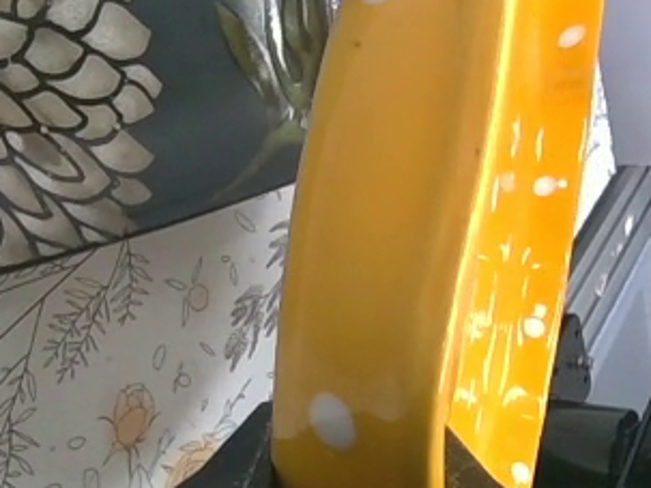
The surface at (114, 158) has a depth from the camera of 23.3 centimeters.
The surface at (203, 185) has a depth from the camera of 25.0 centimeters.
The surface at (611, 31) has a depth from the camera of 63.2 centimeters.
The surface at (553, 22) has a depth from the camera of 21.3 centimeters.
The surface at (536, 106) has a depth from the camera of 22.0 centimeters.
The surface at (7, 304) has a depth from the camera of 23.1 centimeters.
